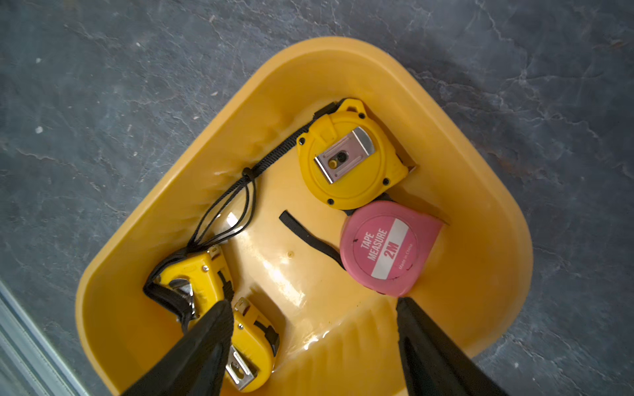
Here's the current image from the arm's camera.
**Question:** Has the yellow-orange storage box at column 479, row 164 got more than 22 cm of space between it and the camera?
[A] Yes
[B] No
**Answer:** B

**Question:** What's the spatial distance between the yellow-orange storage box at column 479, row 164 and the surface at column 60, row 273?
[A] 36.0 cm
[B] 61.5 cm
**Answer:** A

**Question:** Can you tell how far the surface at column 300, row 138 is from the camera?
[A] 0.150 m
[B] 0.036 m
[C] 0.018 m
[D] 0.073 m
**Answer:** A

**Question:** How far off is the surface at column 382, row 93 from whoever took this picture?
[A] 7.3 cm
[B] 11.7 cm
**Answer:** B

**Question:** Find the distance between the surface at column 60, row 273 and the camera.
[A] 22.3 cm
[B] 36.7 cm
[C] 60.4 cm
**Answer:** A

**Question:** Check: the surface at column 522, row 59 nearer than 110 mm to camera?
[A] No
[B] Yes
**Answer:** A

